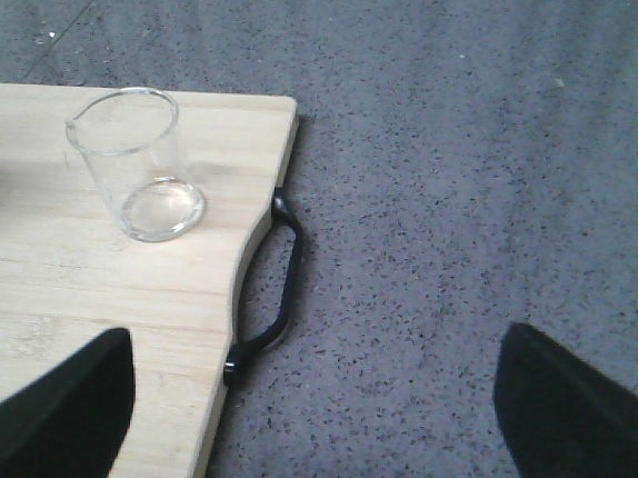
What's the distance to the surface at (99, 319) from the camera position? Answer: About 24.2 cm.
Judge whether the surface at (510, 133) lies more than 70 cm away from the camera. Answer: no
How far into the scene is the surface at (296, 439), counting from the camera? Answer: About 22.1 cm from the camera.
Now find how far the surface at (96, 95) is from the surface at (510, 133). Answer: roughly 27.0 cm
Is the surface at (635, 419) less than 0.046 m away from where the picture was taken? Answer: no
